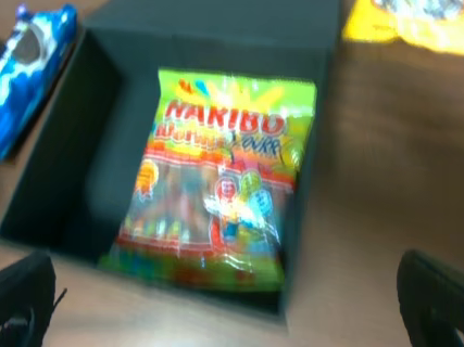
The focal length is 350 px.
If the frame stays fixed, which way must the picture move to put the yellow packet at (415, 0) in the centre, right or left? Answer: left
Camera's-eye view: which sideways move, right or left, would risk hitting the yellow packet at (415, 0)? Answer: right
